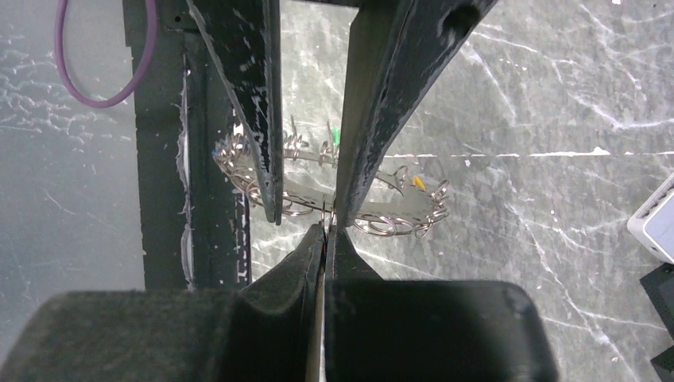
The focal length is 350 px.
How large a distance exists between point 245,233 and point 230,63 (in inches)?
13.36

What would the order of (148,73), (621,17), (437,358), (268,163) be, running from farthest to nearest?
1. (621,17)
2. (148,73)
3. (268,163)
4. (437,358)

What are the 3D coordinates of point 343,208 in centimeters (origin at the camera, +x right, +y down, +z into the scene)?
(0.0, 0.7, 12.3)

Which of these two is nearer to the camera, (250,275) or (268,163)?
(268,163)

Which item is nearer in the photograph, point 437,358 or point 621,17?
point 437,358

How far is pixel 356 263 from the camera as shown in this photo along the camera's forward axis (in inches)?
3.82

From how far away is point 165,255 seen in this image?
38.9 cm

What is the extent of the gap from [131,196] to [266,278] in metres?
0.368

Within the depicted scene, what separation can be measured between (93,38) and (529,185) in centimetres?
52.1

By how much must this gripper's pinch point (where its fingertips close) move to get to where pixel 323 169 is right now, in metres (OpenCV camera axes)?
(-0.016, -0.042, 0.247)

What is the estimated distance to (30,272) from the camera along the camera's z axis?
0.385 m

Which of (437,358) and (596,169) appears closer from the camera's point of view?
(437,358)

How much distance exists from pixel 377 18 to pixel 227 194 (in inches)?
13.33

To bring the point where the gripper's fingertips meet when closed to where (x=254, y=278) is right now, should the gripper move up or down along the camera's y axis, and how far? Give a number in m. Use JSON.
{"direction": "down", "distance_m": 0.084}

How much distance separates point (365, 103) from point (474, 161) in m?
0.344

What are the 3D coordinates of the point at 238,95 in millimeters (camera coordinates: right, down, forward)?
(-26, -23, 85)

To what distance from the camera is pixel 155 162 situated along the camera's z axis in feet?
1.254

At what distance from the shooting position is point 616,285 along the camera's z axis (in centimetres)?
42.5

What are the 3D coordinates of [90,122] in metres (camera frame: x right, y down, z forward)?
(-0.279, -0.073, 0.377)

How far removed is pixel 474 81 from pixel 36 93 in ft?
1.603

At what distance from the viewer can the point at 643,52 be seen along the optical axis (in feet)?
1.335

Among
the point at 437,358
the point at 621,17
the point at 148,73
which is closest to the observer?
the point at 437,358

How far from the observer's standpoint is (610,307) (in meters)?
0.426

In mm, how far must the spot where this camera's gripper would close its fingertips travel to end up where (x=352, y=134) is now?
53

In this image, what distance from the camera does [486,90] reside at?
400 mm

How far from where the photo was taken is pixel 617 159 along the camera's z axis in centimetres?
41.4

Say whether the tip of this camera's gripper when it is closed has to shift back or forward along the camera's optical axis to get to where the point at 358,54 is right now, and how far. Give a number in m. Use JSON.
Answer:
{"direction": "back", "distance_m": 0.042}
